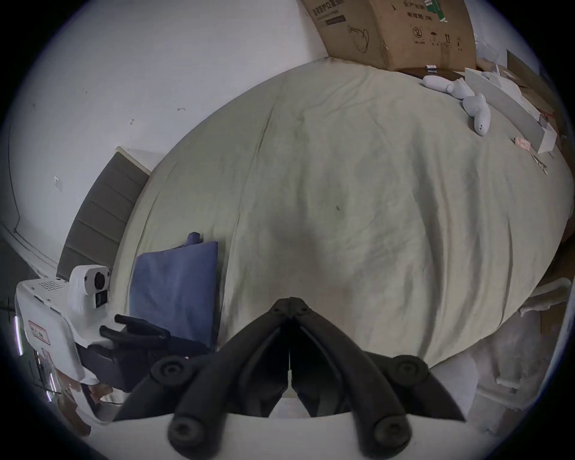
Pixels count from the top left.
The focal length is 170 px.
point (377, 331) or point (227, 307) in front	point (377, 331)
point (246, 163) or point (325, 124) in front	point (325, 124)
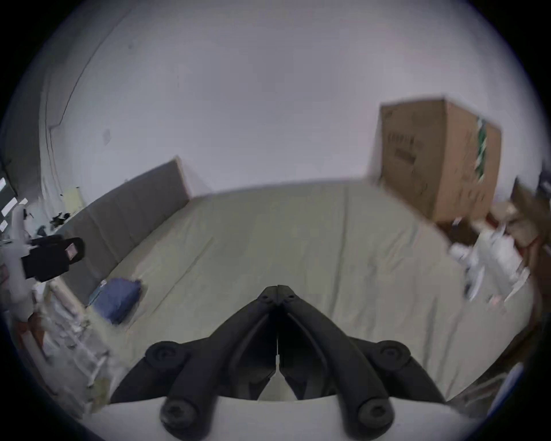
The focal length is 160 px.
point (323, 83) or point (385, 283) in front	point (385, 283)
point (283, 137) or point (173, 305) in front	point (173, 305)
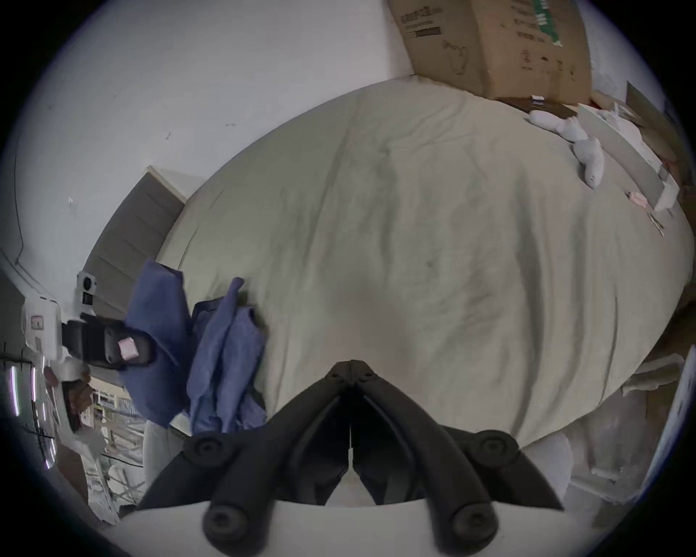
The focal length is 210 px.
point (369, 236) or point (498, 387) in front	point (498, 387)
point (480, 125) or point (203, 257) in front	point (480, 125)
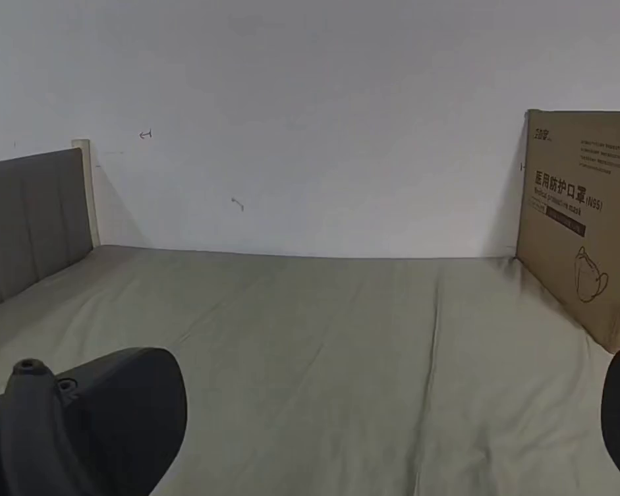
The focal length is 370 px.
point (160, 241) or point (466, 93) in front	point (466, 93)
